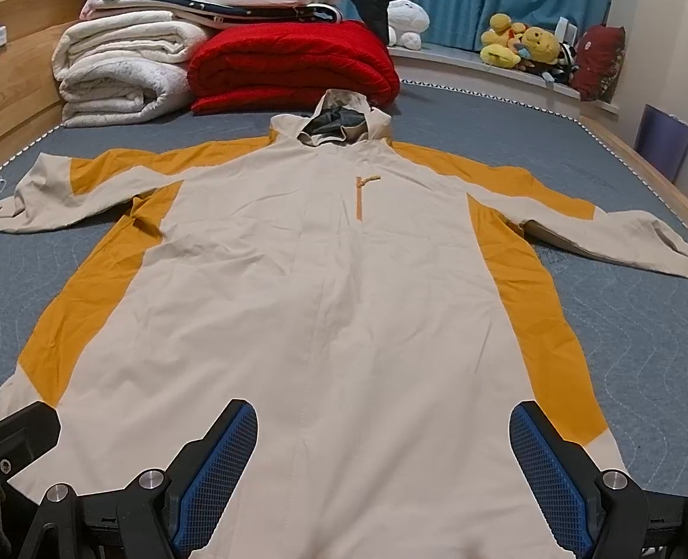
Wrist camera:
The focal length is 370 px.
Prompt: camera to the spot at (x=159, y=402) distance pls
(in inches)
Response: 10.7 inches

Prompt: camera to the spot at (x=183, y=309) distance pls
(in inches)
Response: 13.8 inches

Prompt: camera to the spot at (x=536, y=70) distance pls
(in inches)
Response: 49.0 inches

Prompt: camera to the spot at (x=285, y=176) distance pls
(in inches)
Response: 22.9 inches

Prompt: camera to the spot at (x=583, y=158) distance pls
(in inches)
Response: 34.0 inches

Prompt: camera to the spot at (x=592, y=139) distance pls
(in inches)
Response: 41.9 inches

